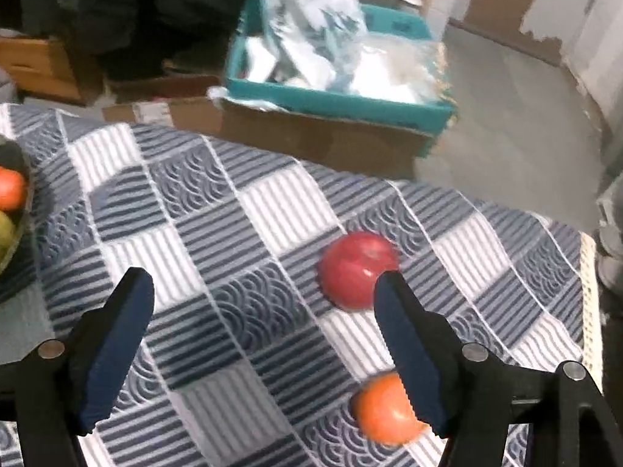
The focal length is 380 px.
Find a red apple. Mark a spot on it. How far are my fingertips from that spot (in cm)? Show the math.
Where the fingertips would meet: pixel (266, 283), depth ≈ 12.9 cm
Red apple: pixel (351, 265), depth ≈ 29.2 cm
Forward = object depth - fingertip depth = 29.2 - 12.9 = 16.3 cm
Right of the fingertips ≈ 7.0 cm
Down from the fingertips ≈ 3.3 cm
Total distance = sqrt(forward^2 + right^2 + down^2) = sqrt(16.3^2 + 7.0^2 + 3.3^2) = 18.0 cm
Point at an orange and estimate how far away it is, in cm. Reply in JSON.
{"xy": [385, 416], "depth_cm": 22.9}
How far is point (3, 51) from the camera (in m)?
0.820
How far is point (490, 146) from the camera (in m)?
0.993
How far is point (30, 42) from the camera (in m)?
0.783
